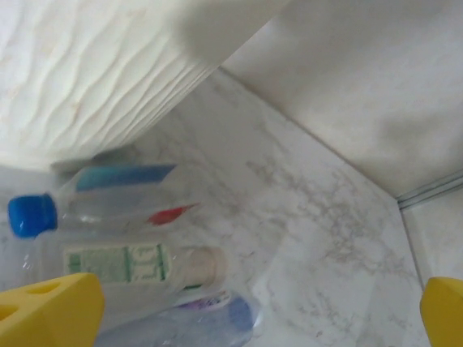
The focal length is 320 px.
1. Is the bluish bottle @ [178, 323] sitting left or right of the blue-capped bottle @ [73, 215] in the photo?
right
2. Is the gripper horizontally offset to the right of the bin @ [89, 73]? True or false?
true
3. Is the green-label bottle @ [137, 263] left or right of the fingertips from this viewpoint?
left
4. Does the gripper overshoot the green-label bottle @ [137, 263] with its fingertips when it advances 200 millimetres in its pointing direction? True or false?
true
